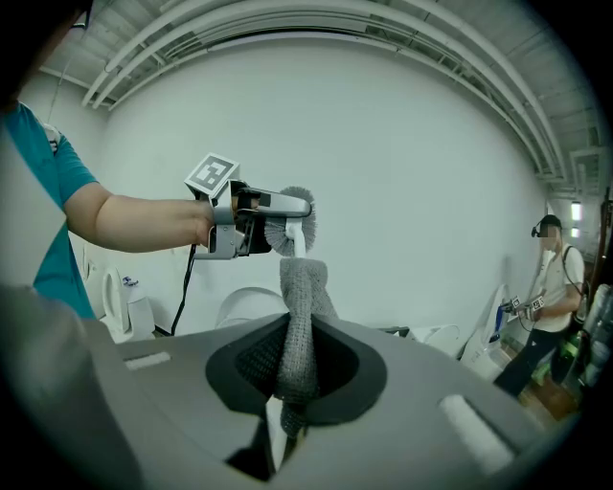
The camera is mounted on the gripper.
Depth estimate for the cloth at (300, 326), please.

9.1cm.

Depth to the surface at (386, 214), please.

65.1cm.

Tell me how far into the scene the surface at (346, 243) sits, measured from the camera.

67.2cm.

